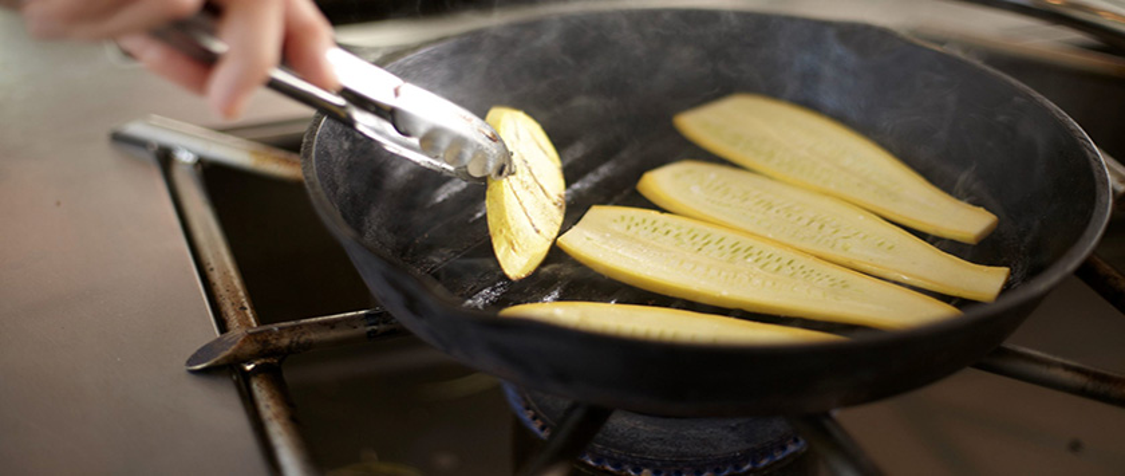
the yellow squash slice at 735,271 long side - 162 millimeters
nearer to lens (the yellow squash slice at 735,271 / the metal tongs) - the metal tongs
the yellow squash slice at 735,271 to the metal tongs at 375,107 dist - 167 millimeters
